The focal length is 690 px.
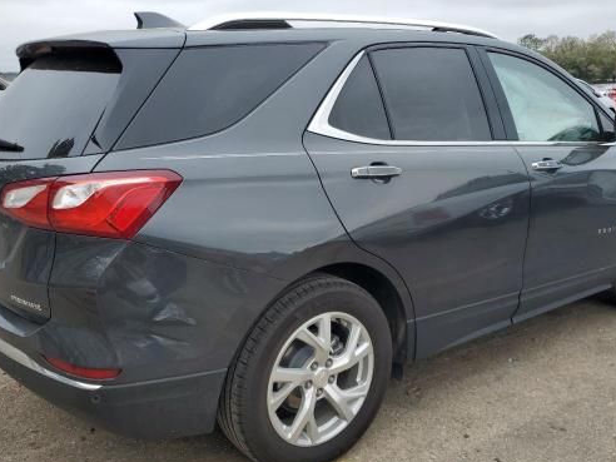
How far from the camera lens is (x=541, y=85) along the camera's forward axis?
3.72 meters

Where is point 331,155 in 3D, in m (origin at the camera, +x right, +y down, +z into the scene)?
(0.09, -0.29, 2.65)

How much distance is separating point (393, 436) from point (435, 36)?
184cm

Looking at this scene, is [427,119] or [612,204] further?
[612,204]

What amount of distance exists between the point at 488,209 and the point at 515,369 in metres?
1.01

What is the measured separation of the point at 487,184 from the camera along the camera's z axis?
3.13 metres

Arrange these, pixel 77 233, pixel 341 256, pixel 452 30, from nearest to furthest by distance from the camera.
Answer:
pixel 77 233 → pixel 341 256 → pixel 452 30

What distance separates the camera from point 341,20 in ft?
10.0

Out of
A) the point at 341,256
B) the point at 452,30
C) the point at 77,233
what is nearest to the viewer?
the point at 77,233

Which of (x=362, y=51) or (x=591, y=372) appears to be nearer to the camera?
(x=362, y=51)

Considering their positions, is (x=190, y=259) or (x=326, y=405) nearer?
(x=190, y=259)

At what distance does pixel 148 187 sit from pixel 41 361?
2.32 feet

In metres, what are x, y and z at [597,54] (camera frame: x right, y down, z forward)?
(31.71, -19.31, 75.05)

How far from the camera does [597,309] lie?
4496 mm

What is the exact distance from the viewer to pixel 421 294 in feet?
9.67

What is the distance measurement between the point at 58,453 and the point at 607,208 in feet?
10.0

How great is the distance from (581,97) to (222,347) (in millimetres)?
2679

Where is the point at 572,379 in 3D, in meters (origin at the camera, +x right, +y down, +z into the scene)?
(1.35, 0.76, 3.49)

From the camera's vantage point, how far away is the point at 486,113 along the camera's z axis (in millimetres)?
3314

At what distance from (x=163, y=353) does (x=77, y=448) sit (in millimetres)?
987

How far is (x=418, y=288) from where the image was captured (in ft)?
9.60

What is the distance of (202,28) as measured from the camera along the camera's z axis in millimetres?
2725

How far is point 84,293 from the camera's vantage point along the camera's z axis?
219cm
